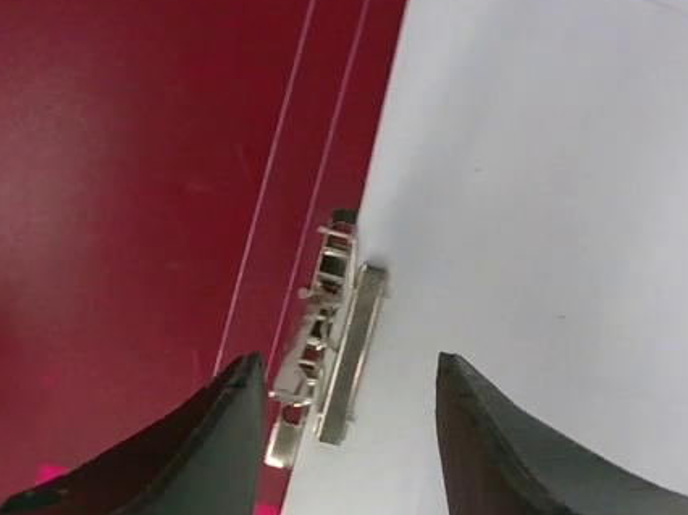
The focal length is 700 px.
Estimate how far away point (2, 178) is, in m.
0.238
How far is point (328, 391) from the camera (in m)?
0.261
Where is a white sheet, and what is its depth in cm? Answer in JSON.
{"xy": [646, 173], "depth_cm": 26.9}
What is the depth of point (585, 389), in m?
0.279
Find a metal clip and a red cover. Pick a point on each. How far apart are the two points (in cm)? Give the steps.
Metal clip: pixel (314, 391), depth ≈ 26.1 cm
Red cover: pixel (28, 100), depth ≈ 23.5 cm
Difference across the image ≈ 14.0 cm
Depth difference = 26.1 - 23.5 = 2.6 cm
Total distance = sqrt(difference across the image^2 + depth difference^2) = sqrt(14.0^2 + 2.6^2) = 14.2 cm
